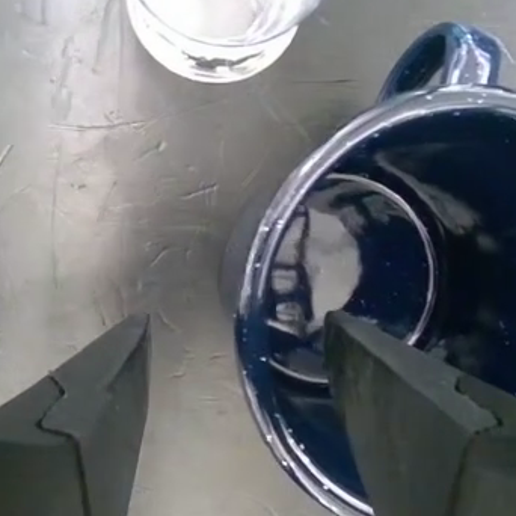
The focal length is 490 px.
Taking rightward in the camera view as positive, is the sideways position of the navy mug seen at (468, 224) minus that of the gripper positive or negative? positive
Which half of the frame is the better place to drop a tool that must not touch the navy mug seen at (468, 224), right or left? left
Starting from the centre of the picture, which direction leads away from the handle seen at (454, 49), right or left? left
